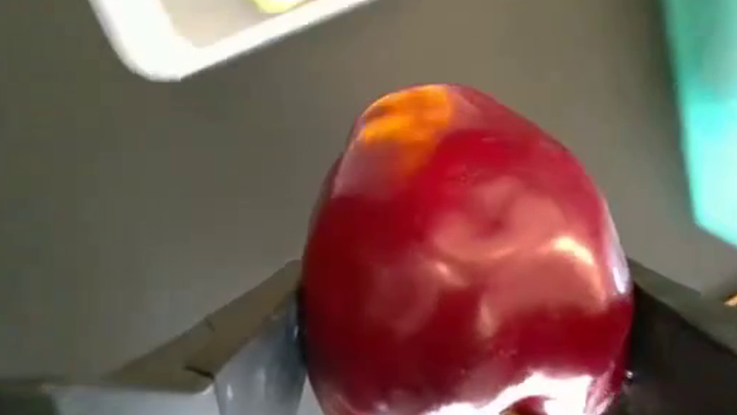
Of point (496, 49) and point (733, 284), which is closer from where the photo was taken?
point (496, 49)

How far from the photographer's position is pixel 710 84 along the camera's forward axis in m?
0.269

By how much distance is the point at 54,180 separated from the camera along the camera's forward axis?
26.8 centimetres

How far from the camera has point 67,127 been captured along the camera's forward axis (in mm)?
263

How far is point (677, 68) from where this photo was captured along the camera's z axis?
290 millimetres

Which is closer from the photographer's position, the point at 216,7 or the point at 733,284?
the point at 216,7

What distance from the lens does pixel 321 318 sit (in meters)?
0.083

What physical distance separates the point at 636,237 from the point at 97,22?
353 millimetres

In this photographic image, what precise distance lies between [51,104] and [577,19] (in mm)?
302

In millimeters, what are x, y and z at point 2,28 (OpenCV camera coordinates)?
(-185, -91, 249)

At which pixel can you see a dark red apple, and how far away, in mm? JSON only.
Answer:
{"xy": [466, 276], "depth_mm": 71}

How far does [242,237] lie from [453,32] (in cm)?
17.4

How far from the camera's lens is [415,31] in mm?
270

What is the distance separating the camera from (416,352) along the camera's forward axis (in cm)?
7.3

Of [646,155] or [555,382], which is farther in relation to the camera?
[646,155]

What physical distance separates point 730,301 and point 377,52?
0.315 meters

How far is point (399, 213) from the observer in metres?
0.077

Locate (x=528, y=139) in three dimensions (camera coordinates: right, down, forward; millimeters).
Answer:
(29, -12, 84)
